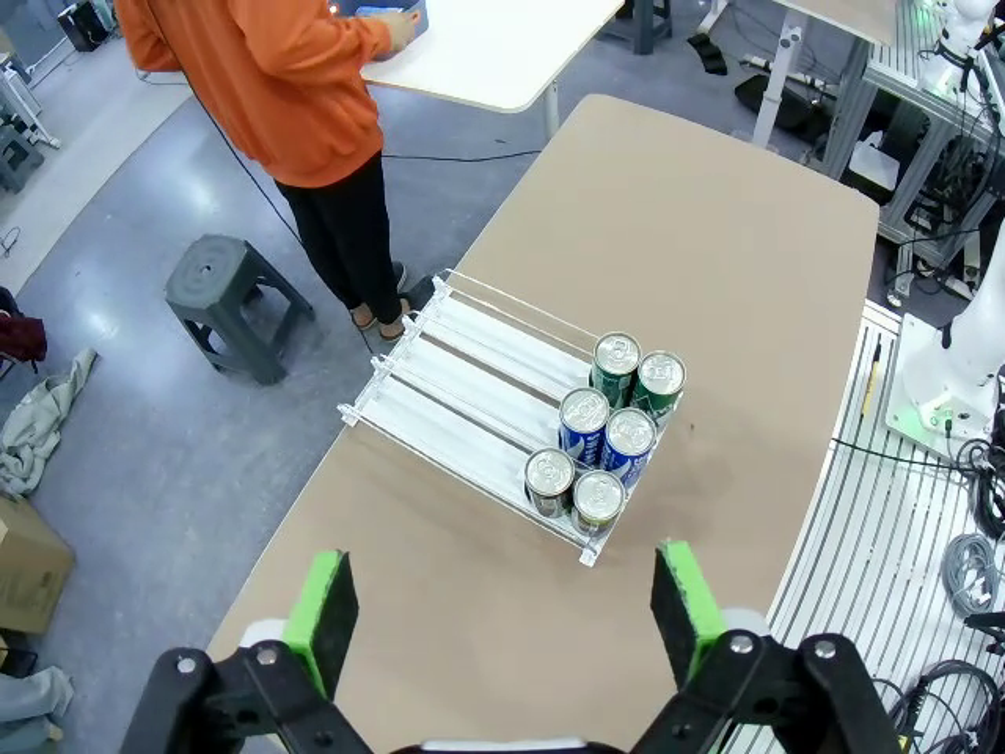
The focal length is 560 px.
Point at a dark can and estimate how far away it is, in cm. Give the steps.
Position in the image: (616, 354)
Endpoints: (592, 367), (635, 372)
Span in pixels = √((635 − 592)² + (372 − 367)²) = 43 px
Real span ≈ 4.7 cm
Depth = focal length × real span ÷ span in pixels = 560 × 4.7 ÷ 43 = 61.2 cm
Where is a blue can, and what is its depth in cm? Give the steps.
Position in the image: (630, 440)
Endpoints: (605, 438), (649, 456)
Span in pixels = √((649 − 605)² + (456 − 438)²) = 48 px
Real span ≈ 4.9 cm
Depth = focal length × real span ÷ span in pixels = 560 × 4.9 ÷ 48 = 57.2 cm
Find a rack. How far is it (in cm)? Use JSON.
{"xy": [476, 377], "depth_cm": 75.4}
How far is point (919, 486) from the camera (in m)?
0.752
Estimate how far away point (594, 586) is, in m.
0.632
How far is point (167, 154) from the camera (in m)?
2.468
